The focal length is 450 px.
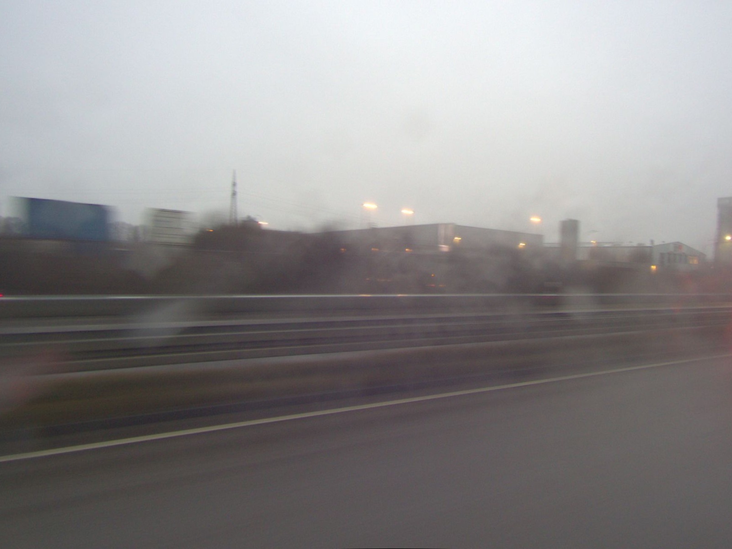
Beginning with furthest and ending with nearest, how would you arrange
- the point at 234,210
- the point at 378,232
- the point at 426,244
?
1. the point at 234,210
2. the point at 426,244
3. the point at 378,232

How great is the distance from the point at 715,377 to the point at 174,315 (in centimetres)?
741

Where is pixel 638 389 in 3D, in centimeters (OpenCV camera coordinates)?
(379, 153, 599)

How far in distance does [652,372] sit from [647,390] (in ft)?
3.75

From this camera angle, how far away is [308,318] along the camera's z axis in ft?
21.9

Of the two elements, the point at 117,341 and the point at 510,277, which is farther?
the point at 510,277

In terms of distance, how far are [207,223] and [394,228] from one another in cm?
1813

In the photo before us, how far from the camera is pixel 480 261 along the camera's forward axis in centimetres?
2667

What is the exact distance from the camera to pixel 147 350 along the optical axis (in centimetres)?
506

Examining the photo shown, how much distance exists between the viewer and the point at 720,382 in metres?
6.03

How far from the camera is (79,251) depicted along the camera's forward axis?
17.4m

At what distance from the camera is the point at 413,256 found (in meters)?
24.9

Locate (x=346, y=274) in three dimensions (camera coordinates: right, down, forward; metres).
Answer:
(-0.93, -0.02, 22.35)

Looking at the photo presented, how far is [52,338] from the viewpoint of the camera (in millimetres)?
4774

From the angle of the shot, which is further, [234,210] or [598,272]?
[234,210]

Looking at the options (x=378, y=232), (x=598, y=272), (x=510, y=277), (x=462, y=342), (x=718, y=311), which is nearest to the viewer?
(x=718, y=311)

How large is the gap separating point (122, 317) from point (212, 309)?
37.0 inches

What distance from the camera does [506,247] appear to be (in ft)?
94.7

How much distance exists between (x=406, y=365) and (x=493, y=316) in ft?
8.40

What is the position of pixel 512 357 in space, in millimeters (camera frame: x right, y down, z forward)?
(2442, 1329, 7352)

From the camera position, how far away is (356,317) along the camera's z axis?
7042mm

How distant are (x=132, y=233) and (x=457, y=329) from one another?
737 inches

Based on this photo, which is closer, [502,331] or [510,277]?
[502,331]
